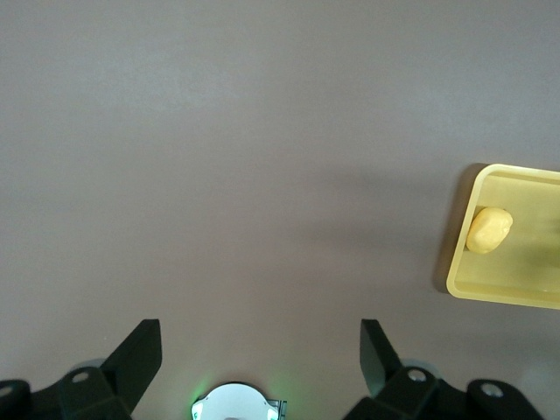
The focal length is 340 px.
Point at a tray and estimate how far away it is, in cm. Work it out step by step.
Position in the image: (516, 284)
Edges: (502, 302), (517, 167)
Size in pixels = √((517 − 502)² + (302 − 167)²) = 136 px
True size ≈ 26.4 cm
Distance from the camera = focal length × true size ÷ size in pixels = 340 × 26.4 ÷ 136 = 66.0 cm
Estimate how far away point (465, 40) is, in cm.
55.9
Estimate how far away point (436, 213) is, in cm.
63.4
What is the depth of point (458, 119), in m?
0.592
